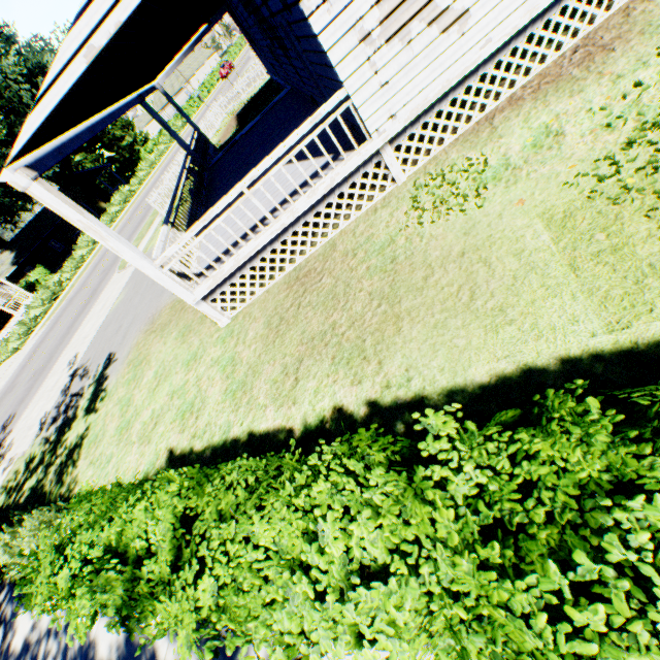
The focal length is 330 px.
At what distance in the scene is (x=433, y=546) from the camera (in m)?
1.67

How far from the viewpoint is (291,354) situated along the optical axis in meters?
5.82

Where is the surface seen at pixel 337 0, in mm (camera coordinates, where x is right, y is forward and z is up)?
(111, 4750, 4743)

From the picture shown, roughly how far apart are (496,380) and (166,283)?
6.34 m

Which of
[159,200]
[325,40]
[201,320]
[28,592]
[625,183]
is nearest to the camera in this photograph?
[28,592]

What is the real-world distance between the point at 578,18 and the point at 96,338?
17524 mm

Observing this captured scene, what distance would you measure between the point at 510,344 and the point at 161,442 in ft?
21.7

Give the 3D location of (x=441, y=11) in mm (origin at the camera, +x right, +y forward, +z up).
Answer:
(1732, 5109, 4926)

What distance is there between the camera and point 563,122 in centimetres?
501

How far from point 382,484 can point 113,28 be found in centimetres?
637

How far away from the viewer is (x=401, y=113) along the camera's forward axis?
19.3 feet

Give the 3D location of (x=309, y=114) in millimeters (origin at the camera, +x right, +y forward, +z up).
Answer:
(-605, 9922, 6465)

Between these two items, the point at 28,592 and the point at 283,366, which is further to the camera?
the point at 283,366

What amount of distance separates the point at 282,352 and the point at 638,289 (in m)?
4.86

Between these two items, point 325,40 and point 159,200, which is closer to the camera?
point 325,40

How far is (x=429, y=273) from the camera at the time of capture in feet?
16.2

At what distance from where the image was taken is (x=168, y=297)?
11453mm

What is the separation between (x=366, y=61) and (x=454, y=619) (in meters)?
6.94

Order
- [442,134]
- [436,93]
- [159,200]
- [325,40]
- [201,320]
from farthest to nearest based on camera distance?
[159,200] > [201,320] > [442,134] > [436,93] > [325,40]

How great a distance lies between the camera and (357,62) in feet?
17.3

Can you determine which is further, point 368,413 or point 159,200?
point 159,200

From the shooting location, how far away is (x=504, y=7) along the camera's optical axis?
17.3ft

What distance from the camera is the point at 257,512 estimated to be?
7.69 ft
